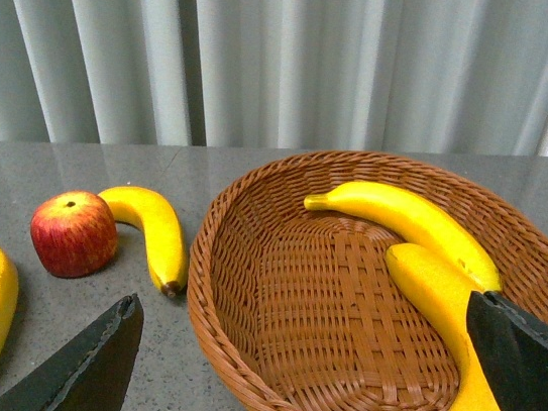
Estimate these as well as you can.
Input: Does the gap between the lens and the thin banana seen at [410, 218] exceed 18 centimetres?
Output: Yes.
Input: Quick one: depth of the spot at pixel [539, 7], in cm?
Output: 54.8
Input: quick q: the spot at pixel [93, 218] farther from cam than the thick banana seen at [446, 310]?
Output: Yes.
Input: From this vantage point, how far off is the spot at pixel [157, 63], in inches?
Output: 23.3
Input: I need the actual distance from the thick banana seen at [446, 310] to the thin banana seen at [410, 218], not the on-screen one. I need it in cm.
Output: 11.7
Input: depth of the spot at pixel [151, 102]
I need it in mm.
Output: 655
